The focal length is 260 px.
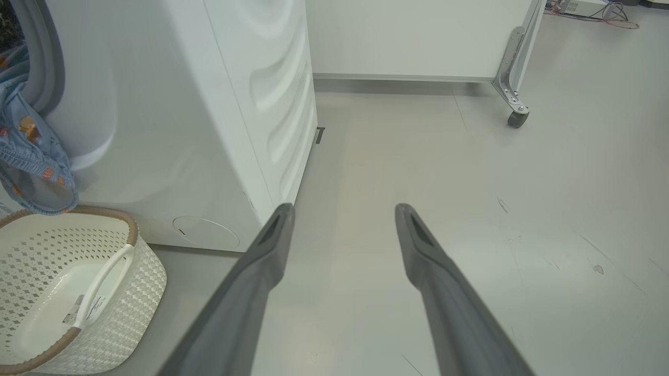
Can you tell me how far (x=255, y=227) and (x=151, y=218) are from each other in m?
0.162

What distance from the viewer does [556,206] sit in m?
0.519

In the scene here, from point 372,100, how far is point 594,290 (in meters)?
0.688

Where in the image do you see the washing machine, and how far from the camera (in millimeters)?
(183, 131), 252 millimeters

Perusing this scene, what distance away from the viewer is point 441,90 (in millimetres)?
860

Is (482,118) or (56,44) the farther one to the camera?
(482,118)

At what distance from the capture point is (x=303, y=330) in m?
0.379

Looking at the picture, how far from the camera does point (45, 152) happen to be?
286 mm

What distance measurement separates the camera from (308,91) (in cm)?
58.4

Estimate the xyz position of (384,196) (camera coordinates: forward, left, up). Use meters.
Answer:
(0.556, -0.110, -0.021)

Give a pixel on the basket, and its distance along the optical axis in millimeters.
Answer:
(120, 303), 320 millimeters

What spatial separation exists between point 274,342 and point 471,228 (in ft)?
1.295

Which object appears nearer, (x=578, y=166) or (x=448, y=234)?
(x=448, y=234)

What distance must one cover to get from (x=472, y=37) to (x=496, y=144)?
1.001ft

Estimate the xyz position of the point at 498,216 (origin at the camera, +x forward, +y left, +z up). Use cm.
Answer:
(50.9, -32.7, -6.0)

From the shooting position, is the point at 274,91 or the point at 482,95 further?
the point at 482,95

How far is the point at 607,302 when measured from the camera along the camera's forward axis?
385mm

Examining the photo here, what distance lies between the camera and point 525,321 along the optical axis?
1.229 feet

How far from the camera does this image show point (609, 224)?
0.484m

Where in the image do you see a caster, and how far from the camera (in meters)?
(517, 117), 0.689 meters
